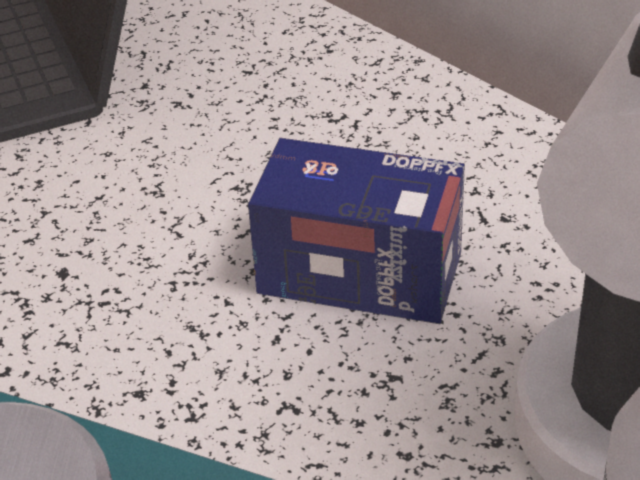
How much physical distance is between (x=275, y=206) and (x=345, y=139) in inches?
7.05

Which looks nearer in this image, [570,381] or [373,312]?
[570,381]

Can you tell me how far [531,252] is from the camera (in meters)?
0.868

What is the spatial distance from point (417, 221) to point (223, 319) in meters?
0.139

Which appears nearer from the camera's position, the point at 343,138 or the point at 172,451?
the point at 172,451

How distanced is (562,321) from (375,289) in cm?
11.4

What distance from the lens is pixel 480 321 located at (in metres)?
0.825

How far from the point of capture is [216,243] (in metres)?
0.886

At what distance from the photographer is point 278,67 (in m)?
1.030

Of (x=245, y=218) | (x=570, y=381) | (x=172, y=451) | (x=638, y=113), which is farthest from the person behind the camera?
(x=245, y=218)

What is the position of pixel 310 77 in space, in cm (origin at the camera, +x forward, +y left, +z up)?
(101.9, 0.7, 12.1)

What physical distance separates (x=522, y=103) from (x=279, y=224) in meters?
0.264

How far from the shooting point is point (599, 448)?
0.706 meters

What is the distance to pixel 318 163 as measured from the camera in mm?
824

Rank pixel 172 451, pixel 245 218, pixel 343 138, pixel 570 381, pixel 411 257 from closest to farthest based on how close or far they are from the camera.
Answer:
pixel 172 451 → pixel 570 381 → pixel 411 257 → pixel 245 218 → pixel 343 138

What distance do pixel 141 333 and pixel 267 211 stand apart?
11.0 centimetres

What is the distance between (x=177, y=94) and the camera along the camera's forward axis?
39.74 inches

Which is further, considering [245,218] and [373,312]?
[245,218]

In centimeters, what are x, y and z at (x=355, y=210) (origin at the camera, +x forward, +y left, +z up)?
(79.0, -2.1, 1.7)

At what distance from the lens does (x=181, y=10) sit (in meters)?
1.094

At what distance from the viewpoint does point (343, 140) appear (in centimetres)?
96.1

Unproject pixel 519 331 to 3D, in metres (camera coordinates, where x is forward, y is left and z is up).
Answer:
(0.818, -0.119, -0.055)

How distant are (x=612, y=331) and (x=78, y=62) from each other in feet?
1.655
